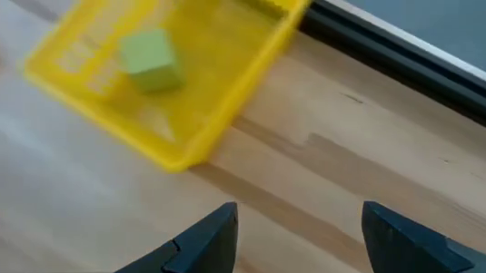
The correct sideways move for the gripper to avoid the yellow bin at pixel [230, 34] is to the right.
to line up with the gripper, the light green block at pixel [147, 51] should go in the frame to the right.
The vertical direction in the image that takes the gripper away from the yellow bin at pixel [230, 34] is down.
